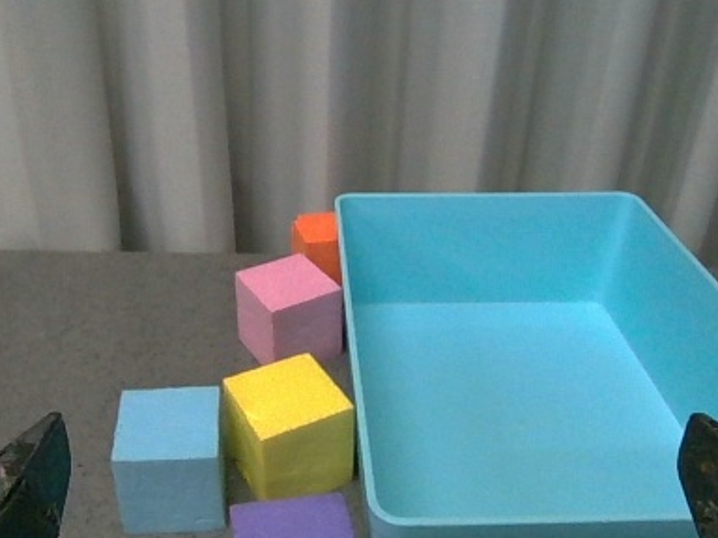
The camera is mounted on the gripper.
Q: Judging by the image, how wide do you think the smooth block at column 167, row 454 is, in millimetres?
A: 59 millimetres
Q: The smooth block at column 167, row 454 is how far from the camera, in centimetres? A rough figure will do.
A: 41 centimetres
